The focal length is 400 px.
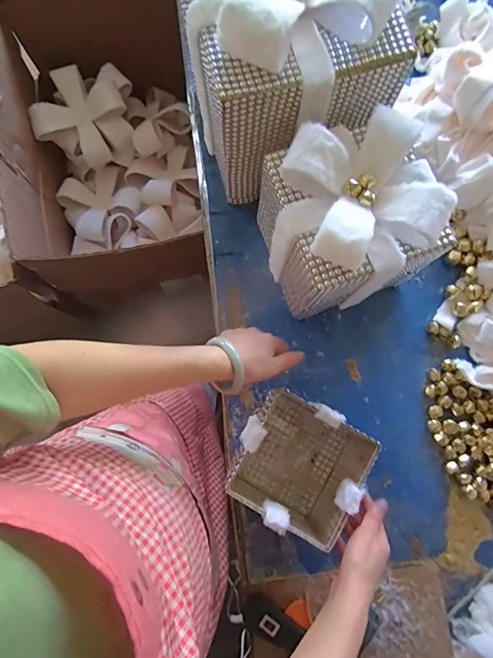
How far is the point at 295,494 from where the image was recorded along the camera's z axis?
676 millimetres

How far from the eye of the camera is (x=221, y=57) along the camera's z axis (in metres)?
0.530

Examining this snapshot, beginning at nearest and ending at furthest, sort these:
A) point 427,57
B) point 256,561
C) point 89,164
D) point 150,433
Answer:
point 150,433
point 256,561
point 427,57
point 89,164

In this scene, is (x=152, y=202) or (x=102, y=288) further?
(x=152, y=202)

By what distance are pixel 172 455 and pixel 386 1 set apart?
63.9 centimetres

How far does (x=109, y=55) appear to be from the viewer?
51.46 inches

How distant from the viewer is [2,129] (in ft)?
3.425

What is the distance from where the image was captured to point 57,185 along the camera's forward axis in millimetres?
1314

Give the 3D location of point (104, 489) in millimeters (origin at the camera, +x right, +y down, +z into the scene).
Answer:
(-140, 157, 395)

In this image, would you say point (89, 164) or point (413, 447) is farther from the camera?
point (89, 164)

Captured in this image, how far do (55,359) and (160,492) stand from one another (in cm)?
18.4

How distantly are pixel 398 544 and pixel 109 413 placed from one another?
21.05 inches

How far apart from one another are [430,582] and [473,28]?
104.9cm

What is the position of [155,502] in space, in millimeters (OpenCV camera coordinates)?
(-95, 181, 420)

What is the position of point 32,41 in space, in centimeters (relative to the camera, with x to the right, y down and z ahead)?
(-64.4, -86.4, 121.0)

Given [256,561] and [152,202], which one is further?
[152,202]

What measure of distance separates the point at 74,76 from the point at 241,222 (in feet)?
3.046

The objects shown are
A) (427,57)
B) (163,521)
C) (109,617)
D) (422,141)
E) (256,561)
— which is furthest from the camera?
(427,57)

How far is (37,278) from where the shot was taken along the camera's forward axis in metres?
1.045

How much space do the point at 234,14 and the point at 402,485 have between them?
73.5 cm

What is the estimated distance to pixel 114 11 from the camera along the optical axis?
1.159 meters

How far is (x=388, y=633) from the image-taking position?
65.0cm

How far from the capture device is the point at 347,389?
0.716 meters
